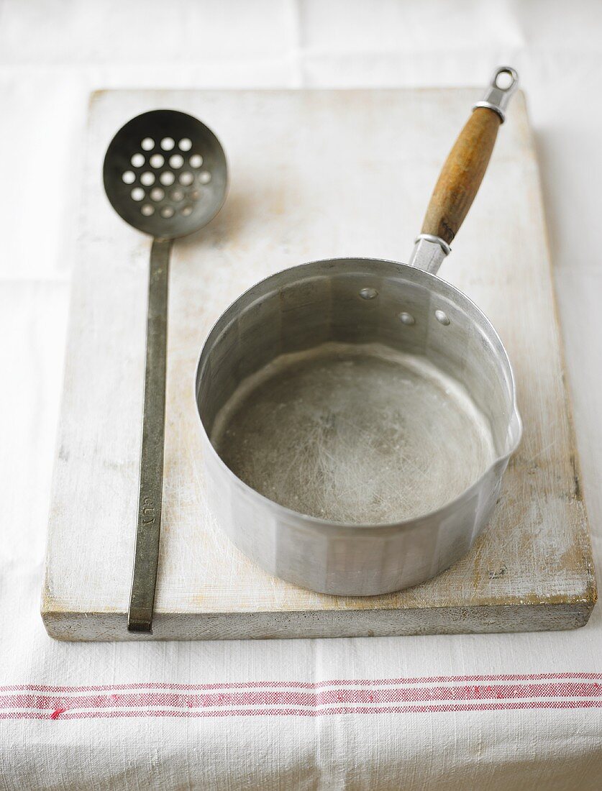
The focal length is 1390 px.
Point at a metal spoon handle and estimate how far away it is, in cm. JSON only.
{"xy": [152, 444], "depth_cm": 80.0}
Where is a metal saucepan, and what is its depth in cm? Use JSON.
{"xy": [362, 403], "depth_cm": 84.3}
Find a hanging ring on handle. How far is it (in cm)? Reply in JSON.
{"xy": [499, 92], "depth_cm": 82.7}
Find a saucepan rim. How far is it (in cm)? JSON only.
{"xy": [370, 526], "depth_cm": 68.1}
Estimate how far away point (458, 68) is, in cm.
100.1
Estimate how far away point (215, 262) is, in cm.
87.1
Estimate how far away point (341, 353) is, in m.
0.87
